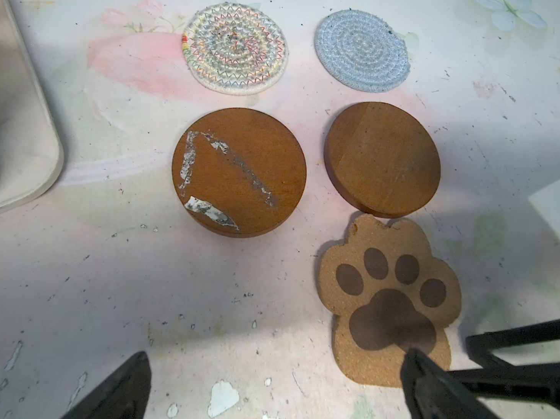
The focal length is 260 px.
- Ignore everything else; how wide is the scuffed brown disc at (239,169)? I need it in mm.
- 109mm.
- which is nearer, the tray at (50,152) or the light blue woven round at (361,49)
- The tray.
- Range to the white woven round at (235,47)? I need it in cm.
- 25.6cm.
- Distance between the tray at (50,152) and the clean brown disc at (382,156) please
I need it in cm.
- 27.2cm.
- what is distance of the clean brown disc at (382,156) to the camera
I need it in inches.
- 9.2in.
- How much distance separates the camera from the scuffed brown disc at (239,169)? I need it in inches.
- 8.3in.
